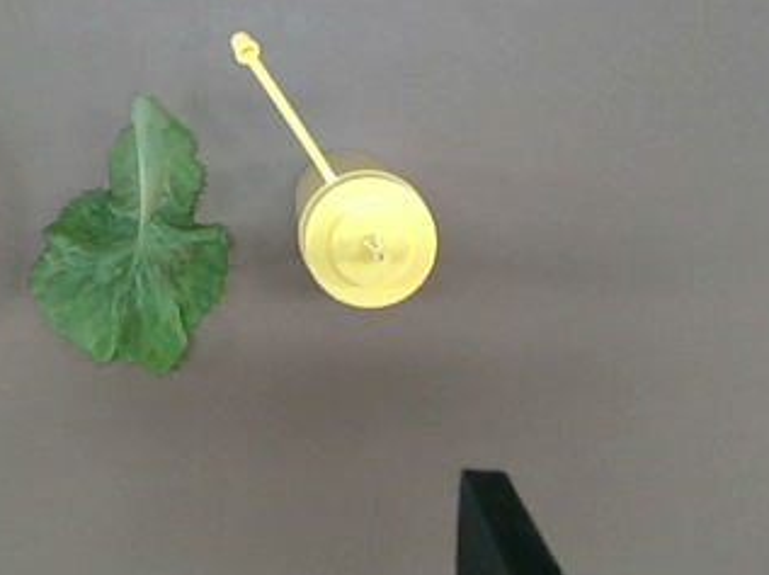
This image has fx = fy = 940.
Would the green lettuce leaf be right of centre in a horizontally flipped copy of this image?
Yes.
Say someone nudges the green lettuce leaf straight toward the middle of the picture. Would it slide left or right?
Right.
